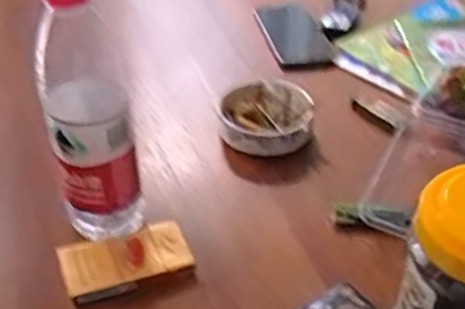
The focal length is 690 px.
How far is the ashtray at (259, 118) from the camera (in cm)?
68.0
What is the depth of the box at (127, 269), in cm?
55.6
